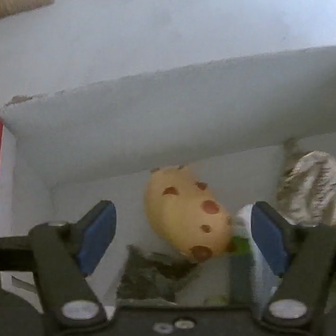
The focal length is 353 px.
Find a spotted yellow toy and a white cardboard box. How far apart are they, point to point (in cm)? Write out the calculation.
Spotted yellow toy: pixel (189, 215), depth ≈ 22.0 cm
White cardboard box: pixel (146, 107), depth ≈ 23.5 cm
Difference in the image plane ≈ 7.5 cm
Depth difference = 23.5 − 22.0 = 1.5 cm
Total distance = √(difference in the image plane² + depth difference²) = √(7.5² + 1.5²) = 7.6 cm
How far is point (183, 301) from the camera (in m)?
0.232
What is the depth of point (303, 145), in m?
0.299
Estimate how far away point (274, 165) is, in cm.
29.1
